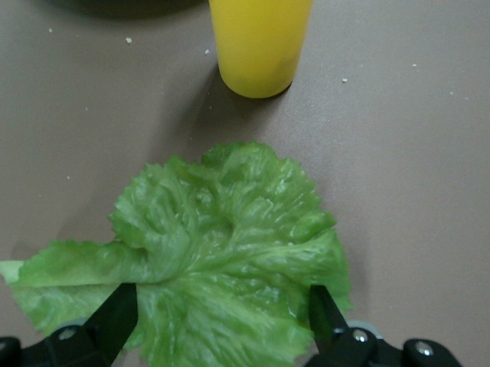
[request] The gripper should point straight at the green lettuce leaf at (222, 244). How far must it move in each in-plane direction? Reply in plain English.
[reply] Just 1 mm left and 34 mm up.
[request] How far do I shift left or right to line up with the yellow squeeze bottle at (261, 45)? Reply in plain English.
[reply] 17 mm right to line up with the yellow squeeze bottle at (261, 45).
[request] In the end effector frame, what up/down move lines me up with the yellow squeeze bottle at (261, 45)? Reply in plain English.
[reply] Estimate: 127 mm up.
